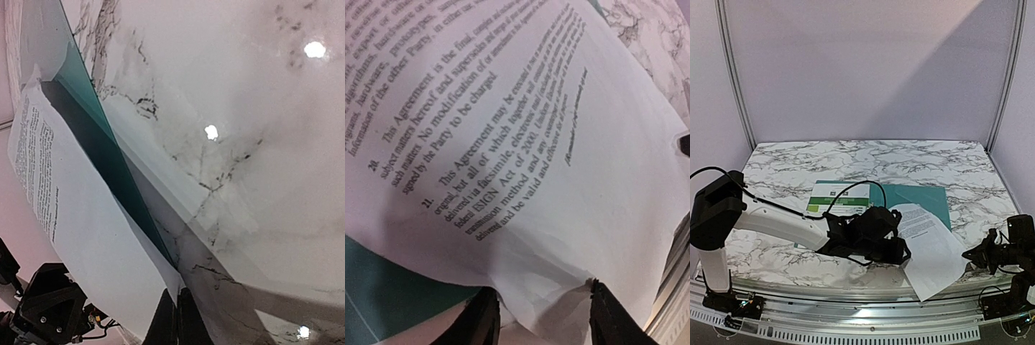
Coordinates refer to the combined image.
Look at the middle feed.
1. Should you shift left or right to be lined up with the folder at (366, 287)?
left
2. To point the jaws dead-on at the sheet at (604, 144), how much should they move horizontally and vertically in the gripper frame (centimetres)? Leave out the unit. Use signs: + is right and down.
(+3.8, -3.7)
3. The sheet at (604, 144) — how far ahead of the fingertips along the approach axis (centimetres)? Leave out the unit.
8.4
